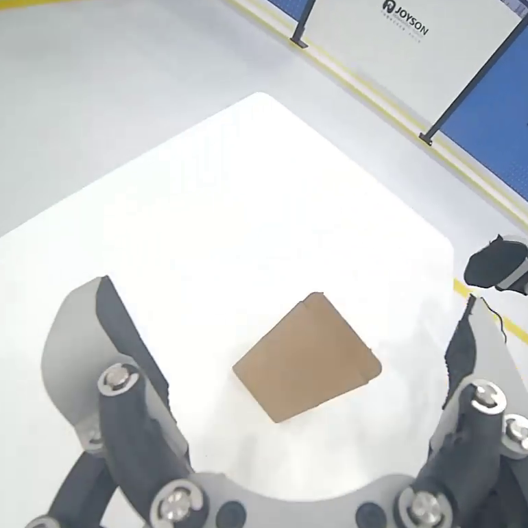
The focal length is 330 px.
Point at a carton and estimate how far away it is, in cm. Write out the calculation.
Position in the image: (305, 358)
Edges: (273, 327), (332, 398)
Span in pixels = sqrt((332 - 273)^2 + (398 - 327)^2) = 92 px
Physical span: about 7.9 cm
Depth = focal length * physical span / span in pixels = 330 * 7.9 / 92 = 28.3 cm
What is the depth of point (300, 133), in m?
0.718
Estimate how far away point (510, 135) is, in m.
2.664
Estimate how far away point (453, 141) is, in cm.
287.2
